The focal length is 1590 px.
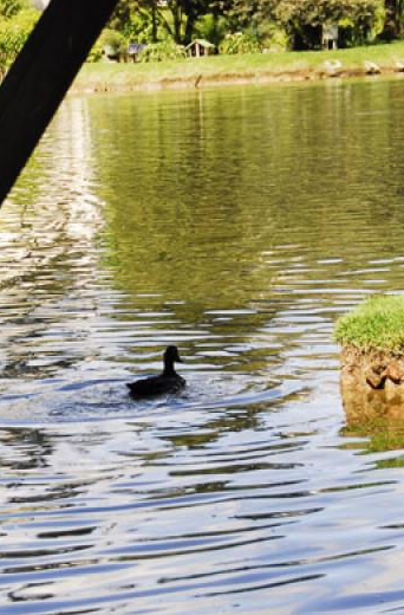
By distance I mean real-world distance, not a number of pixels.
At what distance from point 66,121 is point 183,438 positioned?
47.6 metres

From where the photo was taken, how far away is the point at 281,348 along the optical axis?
1415cm

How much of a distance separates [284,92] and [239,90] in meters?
6.02

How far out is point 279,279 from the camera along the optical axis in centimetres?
1858

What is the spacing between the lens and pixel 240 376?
42.5 feet

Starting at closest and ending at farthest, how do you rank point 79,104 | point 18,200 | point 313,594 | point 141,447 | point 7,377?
point 313,594
point 141,447
point 7,377
point 18,200
point 79,104

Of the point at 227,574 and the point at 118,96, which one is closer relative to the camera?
the point at 227,574

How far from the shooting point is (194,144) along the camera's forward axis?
41.7 metres

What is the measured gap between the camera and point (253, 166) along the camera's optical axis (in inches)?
1370

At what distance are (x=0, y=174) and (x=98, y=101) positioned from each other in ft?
230

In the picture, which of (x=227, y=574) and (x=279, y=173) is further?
(x=279, y=173)

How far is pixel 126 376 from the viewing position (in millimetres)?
13173

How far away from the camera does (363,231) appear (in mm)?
22724

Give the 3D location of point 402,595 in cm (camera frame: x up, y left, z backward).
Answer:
(-120, -84, -663)

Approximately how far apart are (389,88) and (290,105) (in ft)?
34.8

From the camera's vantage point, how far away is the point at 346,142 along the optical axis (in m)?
38.6

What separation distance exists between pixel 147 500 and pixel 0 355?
592 centimetres

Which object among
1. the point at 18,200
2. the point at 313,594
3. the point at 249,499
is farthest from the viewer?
the point at 18,200

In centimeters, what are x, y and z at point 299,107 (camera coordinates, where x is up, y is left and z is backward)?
(690, -336, -5490)

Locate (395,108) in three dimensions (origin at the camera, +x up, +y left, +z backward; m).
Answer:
(6.33, -6.15, -50.76)

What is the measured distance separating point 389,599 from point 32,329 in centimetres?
988

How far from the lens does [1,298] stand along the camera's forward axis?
1865 centimetres

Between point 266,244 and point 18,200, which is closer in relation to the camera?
point 266,244
